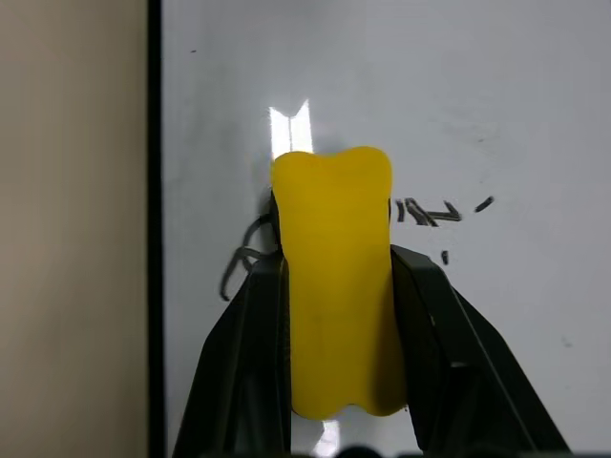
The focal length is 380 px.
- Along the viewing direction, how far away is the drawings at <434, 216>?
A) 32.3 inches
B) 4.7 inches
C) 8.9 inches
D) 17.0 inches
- B)
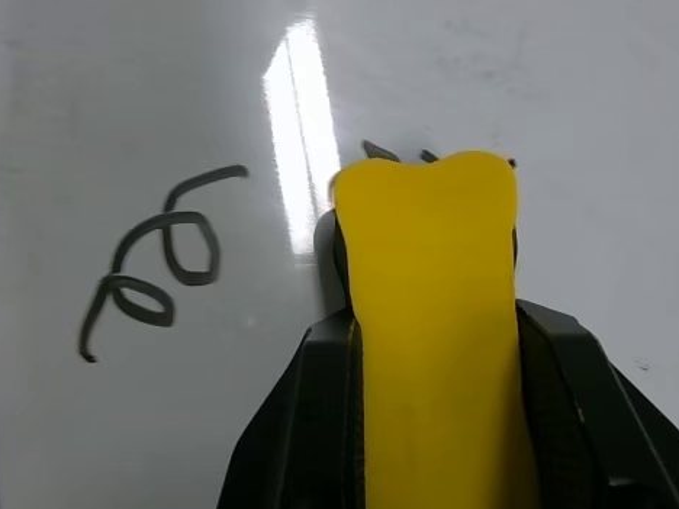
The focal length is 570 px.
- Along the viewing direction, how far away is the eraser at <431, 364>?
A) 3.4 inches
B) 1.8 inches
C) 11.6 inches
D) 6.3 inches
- A)
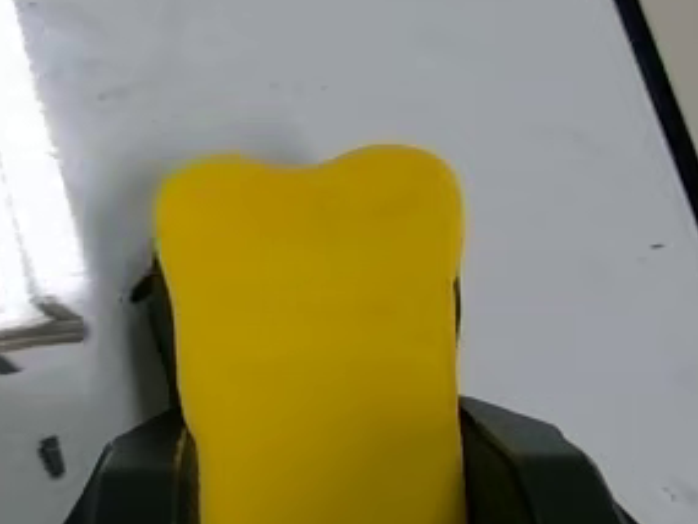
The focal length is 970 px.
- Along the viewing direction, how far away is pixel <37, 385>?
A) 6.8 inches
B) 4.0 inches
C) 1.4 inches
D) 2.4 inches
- B)
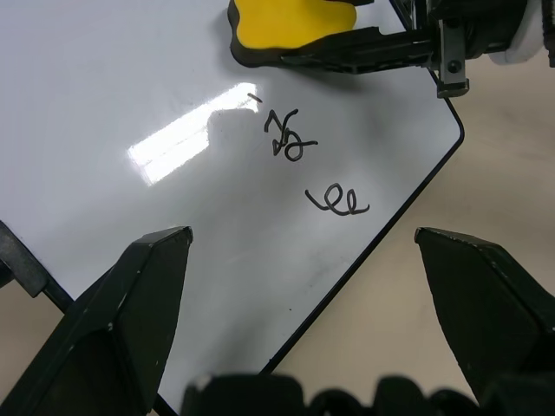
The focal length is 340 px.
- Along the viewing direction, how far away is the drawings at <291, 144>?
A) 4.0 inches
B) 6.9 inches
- B)
